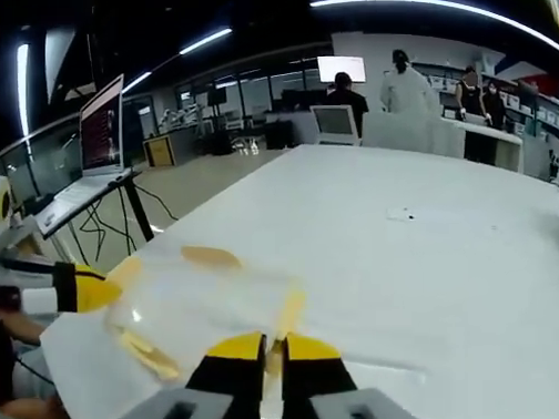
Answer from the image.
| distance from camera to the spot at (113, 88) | 40 cm |
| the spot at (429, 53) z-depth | 252 cm |
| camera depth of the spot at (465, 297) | 23 cm |
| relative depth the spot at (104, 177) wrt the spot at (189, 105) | -416 cm |
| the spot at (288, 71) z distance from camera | 380 cm |
